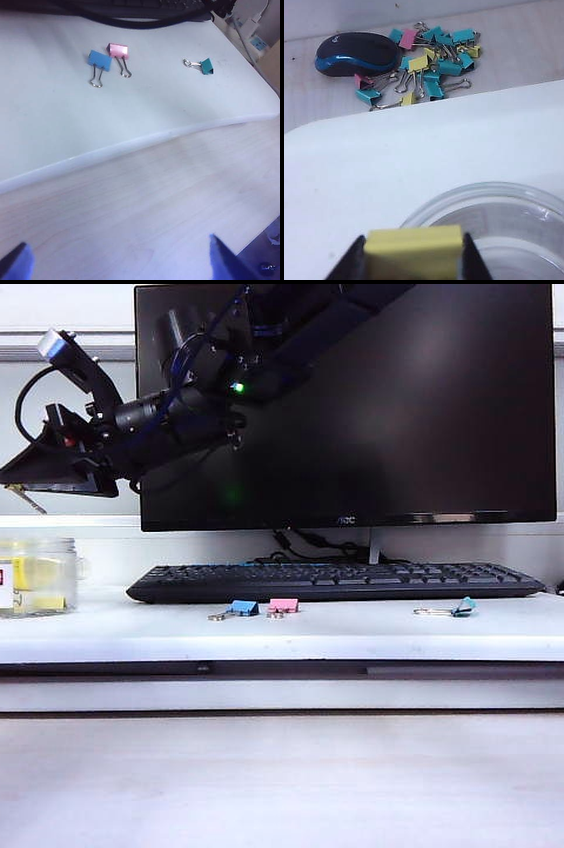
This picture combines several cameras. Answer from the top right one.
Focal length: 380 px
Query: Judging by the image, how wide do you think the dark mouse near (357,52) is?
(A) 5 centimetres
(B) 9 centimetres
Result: (A)
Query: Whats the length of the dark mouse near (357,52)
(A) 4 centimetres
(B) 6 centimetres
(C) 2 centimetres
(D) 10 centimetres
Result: (D)
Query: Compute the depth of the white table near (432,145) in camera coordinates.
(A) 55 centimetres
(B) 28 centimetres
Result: (B)
